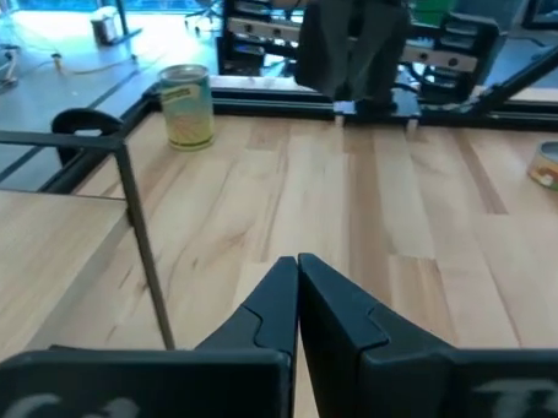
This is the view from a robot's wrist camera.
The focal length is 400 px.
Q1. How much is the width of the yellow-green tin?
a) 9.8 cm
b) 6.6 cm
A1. b)

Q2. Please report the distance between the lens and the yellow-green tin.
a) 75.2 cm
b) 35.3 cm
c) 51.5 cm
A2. c)

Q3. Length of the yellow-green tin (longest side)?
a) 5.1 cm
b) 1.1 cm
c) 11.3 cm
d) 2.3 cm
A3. c)

